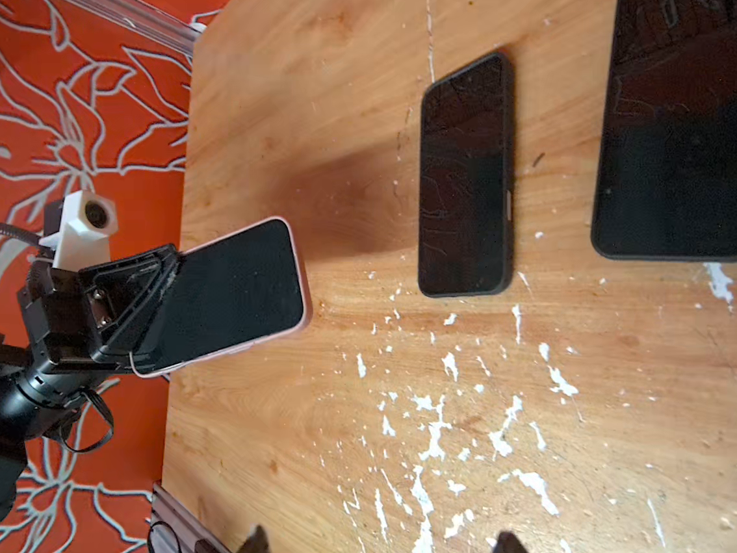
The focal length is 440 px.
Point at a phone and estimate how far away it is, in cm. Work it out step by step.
Pixel: (470, 103)
Edges: (465, 294), (466, 66)
Size in pixels = √((466 - 465)² + (294 - 66)²) = 228 px
True size ≈ 14.9 cm
Depth = focal length · true size / size in pixels = 440 · 14.9 / 228 = 28.8 cm
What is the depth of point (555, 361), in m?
0.256
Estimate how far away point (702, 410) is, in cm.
20.3
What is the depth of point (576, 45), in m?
0.260
